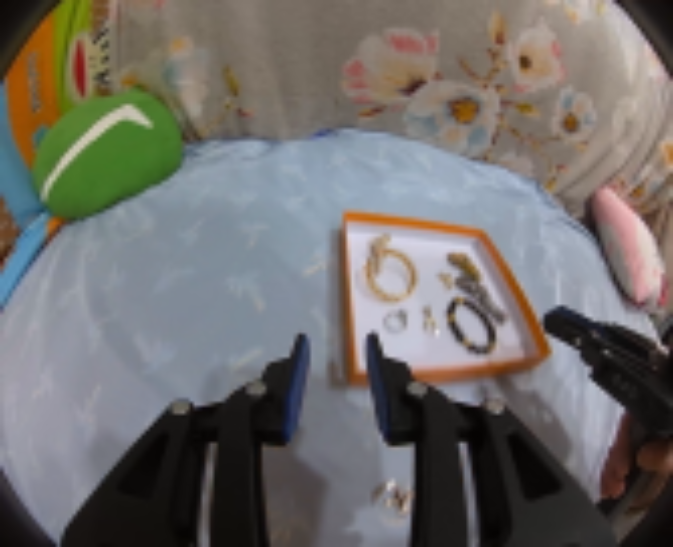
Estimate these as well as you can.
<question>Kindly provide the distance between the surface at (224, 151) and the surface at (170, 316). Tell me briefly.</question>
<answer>Just about 369 mm.</answer>
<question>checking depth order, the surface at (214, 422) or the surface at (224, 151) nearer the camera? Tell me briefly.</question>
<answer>The surface at (214, 422), it seems.</answer>
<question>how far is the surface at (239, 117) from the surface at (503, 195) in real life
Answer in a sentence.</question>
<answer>They're about 576 mm apart.</answer>
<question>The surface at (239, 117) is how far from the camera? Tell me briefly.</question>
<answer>Looks like 444 mm.</answer>
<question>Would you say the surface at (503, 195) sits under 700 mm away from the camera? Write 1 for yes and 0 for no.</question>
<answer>1</answer>
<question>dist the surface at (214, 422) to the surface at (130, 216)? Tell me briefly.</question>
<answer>404 mm or so.</answer>
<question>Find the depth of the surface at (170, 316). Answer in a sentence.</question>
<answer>It's about 207 mm away.</answer>
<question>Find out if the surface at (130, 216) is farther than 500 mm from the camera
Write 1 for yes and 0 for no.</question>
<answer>0</answer>
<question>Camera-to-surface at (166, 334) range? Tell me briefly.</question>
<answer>Roughly 193 mm.</answer>
